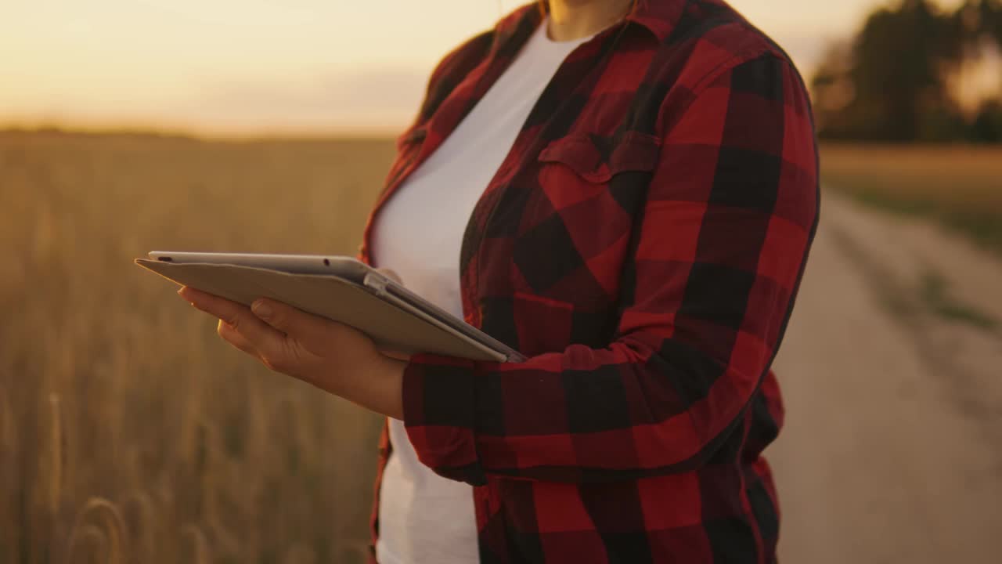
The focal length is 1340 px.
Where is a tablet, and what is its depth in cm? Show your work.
Position in the image: (333, 296)
Endpoints: (135, 260), (523, 356)
Apparent size = √((523 - 135)² + (356 - 260)²) = 400 px
Physical size ≈ 26.4 cm
Distance from the camera = focal length × physical size / apparent size = 1340 × 26.4 / 400 = 88.4 cm
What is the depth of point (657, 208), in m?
0.958
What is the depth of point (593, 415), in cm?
94.1
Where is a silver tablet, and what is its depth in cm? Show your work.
Position in the image: (347, 275)
Endpoints: (153, 251), (522, 356)
Apparent size = √((522 - 153)² + (356 - 251)²) = 384 px
Physical size ≈ 24.6 cm
Distance from the camera = focal length × physical size / apparent size = 1340 × 24.6 / 384 = 85.8 cm
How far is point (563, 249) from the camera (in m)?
1.003
